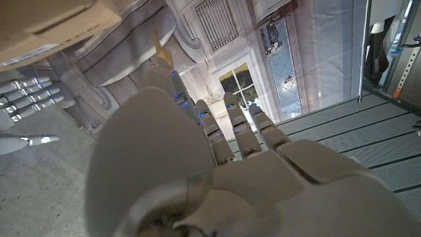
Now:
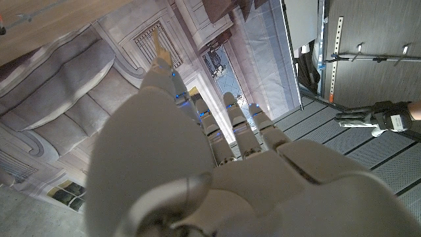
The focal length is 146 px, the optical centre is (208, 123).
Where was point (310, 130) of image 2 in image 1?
[358, 127]
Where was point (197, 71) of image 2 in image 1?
[250, 46]
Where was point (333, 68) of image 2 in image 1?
[412, 56]
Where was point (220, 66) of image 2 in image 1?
[277, 42]
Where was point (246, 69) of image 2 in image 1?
[305, 48]
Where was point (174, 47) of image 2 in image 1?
[233, 17]
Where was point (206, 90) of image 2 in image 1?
[256, 68]
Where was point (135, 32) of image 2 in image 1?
[197, 0]
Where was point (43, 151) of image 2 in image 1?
[110, 105]
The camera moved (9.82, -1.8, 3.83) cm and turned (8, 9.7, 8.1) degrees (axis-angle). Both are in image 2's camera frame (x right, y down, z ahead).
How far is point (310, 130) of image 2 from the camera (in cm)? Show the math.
Match in image 1: (358, 127)
Lens distortion: small
Without the rotation = (358, 127) rotated by (-8, -9.7, -8.1) degrees = (315, 129)
Shift in x = 315 − 310 = 5 px, too small to triangulate
Depth by eye ≈ 201.7 cm
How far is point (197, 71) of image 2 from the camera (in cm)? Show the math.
Match in image 1: (250, 46)
Lens distortion: small, but non-square pixels can throw off triangulation
Depth by eye ≈ 76.5 cm
